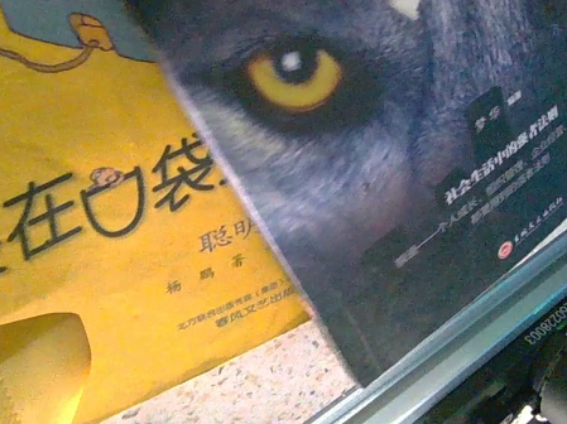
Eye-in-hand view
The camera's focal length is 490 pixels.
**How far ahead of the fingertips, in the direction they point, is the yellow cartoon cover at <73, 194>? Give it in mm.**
16 mm.

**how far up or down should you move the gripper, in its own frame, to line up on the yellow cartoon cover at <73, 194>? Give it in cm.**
Up: 2.2 cm.

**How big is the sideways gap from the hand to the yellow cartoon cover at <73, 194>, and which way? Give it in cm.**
Left: 5.1 cm.

